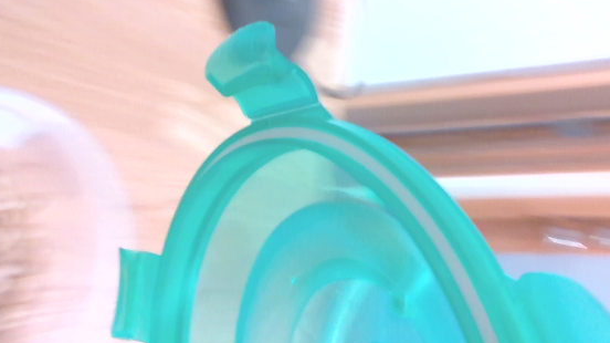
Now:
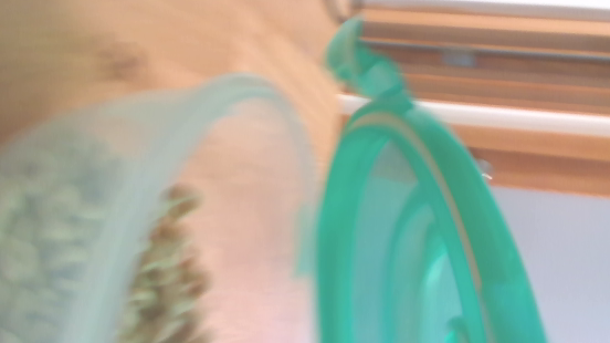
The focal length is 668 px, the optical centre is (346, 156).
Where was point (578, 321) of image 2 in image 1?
out of view
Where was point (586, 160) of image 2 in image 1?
out of view
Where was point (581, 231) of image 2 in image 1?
out of view
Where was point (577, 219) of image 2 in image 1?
out of view
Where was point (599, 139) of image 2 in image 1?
out of view
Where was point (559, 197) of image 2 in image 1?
out of view
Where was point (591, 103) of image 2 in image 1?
out of view
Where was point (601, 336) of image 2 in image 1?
out of view
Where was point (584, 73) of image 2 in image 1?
out of view
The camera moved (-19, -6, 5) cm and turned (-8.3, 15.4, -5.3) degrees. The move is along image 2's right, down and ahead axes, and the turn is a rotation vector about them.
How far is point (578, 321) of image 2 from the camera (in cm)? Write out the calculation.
Match in image 1: out of view, so can't triangulate
Depth by eye ≈ 186.1 cm
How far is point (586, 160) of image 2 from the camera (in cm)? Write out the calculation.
Match in image 1: out of view, so can't triangulate
Depth by eye ≈ 184.7 cm
